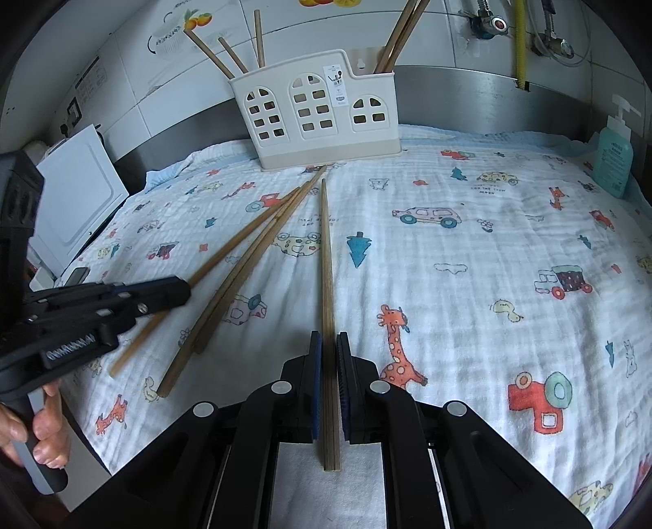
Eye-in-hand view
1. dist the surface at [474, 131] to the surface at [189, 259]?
approx. 46.0 cm
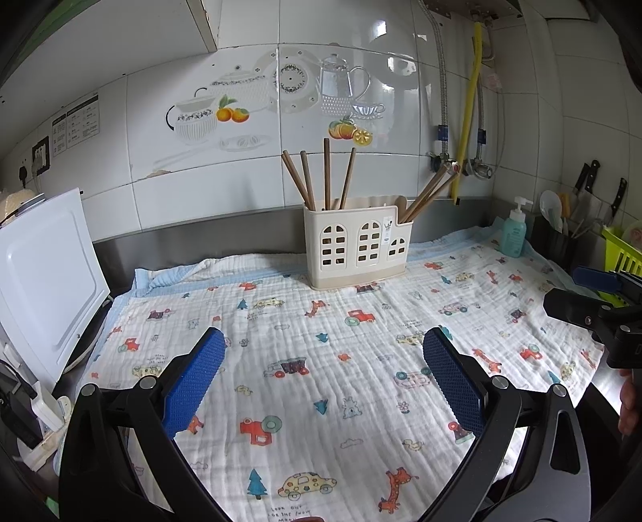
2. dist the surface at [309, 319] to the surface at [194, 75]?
approx. 50.7 cm
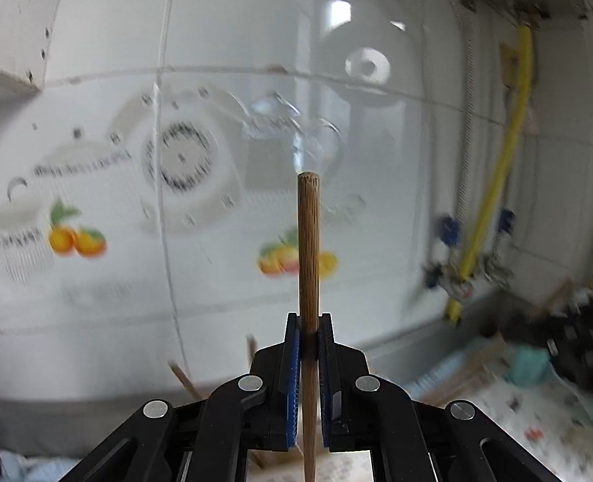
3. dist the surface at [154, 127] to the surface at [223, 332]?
approx. 23.5 cm
